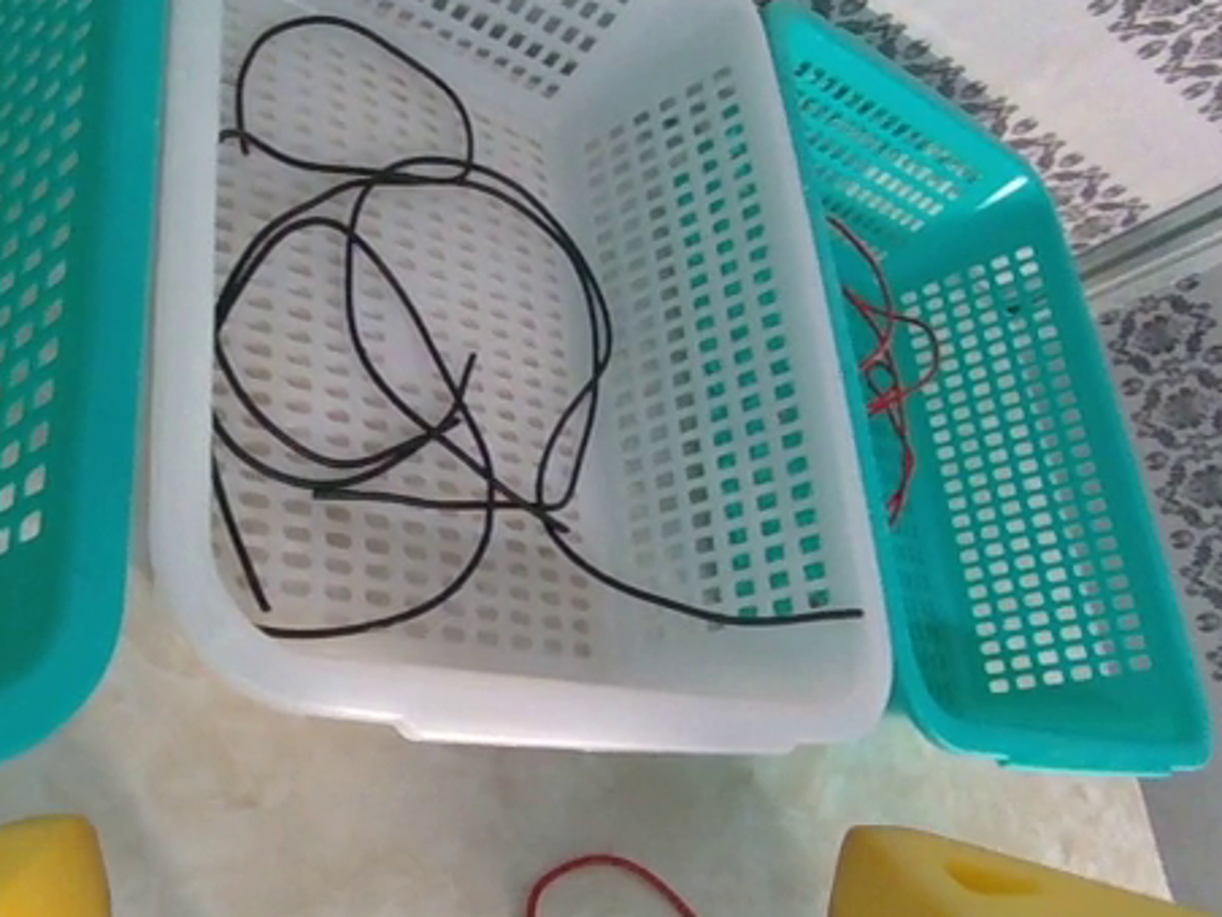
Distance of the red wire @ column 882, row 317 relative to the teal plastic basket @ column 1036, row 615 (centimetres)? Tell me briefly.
Around 20.1 centimeters.
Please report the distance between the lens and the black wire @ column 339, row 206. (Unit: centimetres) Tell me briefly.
Estimated at 42.0 centimeters.
